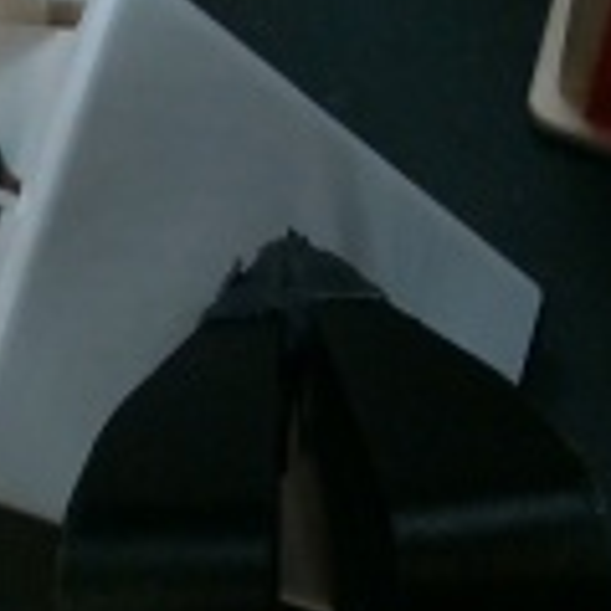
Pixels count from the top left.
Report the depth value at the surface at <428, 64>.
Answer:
0.237m
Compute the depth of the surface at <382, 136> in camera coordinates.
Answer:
0.238m
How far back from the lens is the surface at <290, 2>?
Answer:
0.249m
